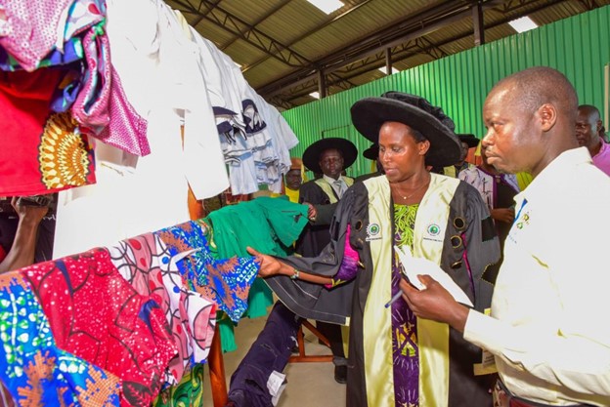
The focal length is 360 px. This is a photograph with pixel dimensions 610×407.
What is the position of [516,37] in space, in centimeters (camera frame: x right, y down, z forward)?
(362, -284, 611)

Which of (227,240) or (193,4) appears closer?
(227,240)

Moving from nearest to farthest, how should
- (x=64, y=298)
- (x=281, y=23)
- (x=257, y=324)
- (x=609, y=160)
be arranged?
(x=64, y=298), (x=609, y=160), (x=257, y=324), (x=281, y=23)

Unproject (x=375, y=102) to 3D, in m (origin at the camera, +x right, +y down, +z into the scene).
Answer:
(0.34, -0.48, 1.71)

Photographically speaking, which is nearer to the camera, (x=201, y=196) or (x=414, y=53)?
(x=201, y=196)

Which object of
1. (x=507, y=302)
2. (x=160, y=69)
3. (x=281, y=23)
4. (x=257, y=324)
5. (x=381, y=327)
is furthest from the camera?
(x=281, y=23)

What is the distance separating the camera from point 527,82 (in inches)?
39.9

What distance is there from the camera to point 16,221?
120 cm

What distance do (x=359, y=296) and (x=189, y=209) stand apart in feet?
2.98

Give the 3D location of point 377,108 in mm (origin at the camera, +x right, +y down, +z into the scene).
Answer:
(361, -470, 1772)

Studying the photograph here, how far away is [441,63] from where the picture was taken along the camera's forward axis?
713cm

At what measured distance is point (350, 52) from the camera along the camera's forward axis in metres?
10.1

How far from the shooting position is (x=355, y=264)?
72.3 inches

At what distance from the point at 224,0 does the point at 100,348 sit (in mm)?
10271

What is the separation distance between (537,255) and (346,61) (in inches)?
402

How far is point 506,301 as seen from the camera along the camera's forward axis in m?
1.01

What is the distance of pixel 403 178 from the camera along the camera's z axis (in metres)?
1.77

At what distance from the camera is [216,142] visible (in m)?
1.42

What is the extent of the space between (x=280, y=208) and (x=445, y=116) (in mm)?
1008

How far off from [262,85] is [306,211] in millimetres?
12369

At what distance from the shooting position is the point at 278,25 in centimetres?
982

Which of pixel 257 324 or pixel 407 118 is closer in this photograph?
pixel 407 118

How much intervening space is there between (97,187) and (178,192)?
31 cm
